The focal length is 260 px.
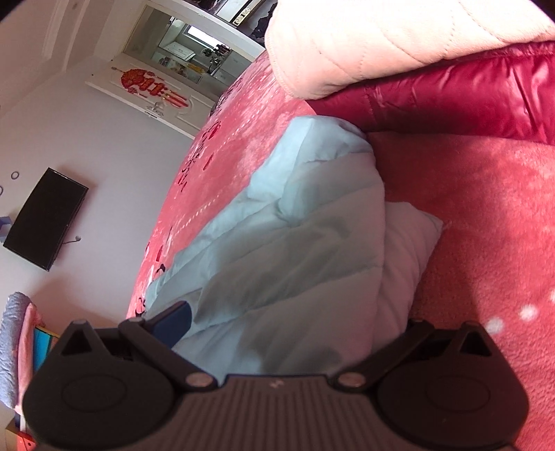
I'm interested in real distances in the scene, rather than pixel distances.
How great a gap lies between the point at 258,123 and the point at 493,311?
1.424 feet

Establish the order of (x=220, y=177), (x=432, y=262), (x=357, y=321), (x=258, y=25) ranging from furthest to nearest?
(x=258, y=25), (x=220, y=177), (x=432, y=262), (x=357, y=321)

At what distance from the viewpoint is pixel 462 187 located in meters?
0.112

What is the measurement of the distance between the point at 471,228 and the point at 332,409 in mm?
108

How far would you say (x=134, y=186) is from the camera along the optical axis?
1858mm

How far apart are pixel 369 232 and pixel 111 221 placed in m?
1.983

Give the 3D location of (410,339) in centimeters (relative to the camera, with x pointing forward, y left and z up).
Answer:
(7.3, -4.3, -3.1)

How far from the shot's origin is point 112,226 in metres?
1.603

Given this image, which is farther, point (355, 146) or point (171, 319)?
point (355, 146)

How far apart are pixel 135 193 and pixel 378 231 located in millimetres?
2159

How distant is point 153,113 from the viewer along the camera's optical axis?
2.168 meters

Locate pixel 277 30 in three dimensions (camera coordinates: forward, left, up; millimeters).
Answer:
(141, 2, 155)

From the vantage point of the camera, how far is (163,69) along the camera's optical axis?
2.479 metres

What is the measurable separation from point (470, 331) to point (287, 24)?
7.99 inches

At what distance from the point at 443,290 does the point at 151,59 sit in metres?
3.711

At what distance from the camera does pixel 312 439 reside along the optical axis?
0.039 metres

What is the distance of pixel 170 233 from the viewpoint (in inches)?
24.19

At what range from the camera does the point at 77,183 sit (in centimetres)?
141.7

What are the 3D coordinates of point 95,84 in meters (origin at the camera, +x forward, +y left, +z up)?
(1.776, 1.907, 1.640)

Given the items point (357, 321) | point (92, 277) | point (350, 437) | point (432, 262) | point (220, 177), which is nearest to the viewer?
point (350, 437)

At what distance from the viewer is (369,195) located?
0.358ft

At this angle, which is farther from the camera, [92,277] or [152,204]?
[152,204]

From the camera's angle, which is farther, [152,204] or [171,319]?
[152,204]
